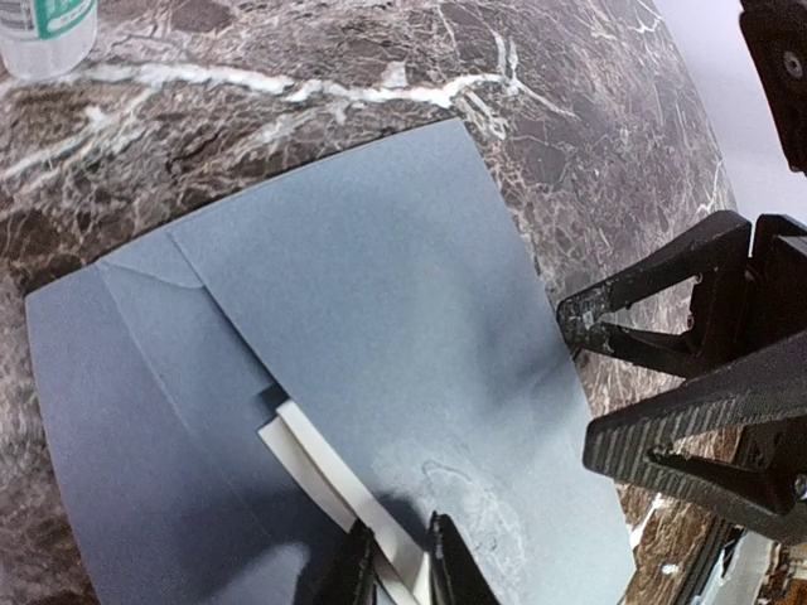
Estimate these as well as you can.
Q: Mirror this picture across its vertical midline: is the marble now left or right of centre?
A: Right.
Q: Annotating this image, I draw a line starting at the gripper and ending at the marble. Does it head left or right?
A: Left.
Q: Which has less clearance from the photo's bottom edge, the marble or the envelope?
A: The envelope.
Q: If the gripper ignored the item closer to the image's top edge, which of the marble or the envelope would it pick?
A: The envelope.
